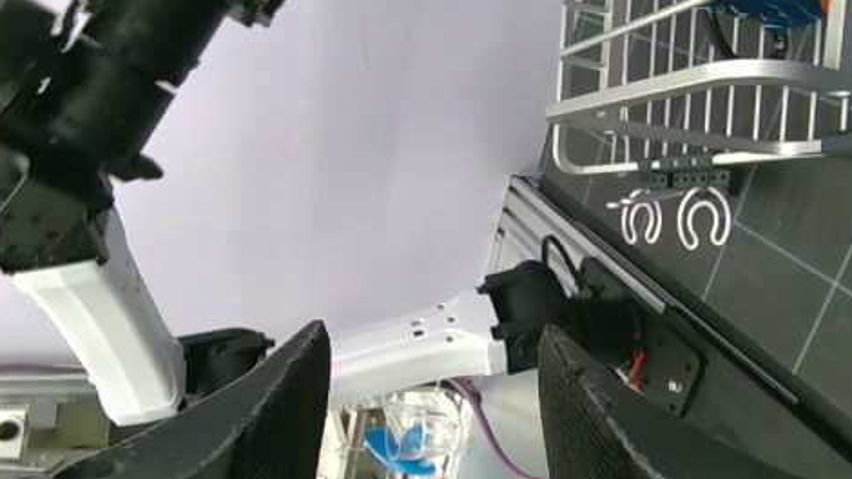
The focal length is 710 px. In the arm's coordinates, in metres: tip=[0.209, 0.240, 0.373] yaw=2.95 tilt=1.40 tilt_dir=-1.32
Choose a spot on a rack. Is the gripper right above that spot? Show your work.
Rack: at (845, 64)
Going straight down, the gripper lands: right of the picture
Offset right in the picture ≈ -0.013 m
Offset up in the picture ≈ 0.098 m
Picture right, in the arm's axes = (cos(yaw), sin(yaw)) = (cos(2.95), sin(2.95)) = (-0.982, 0.190)
Picture up, in the arm's axes = (-sin(yaw), cos(yaw)) = (-0.190, -0.982)
Move = offset right · picture right + offset up · picture up = -0.013 · (-0.982, 0.190) + 0.098 · (-0.190, -0.982) = (-0.006, -0.099) m
Target = tip + move = (0.209, 0.240) + (-0.006, -0.099) = (0.203, 0.141) m
Length of the move = √((-0.006)² + (-0.099)²) = 0.099 m
Lined up (within 0.02 m)? 0.099 ≥ 0.02, so no
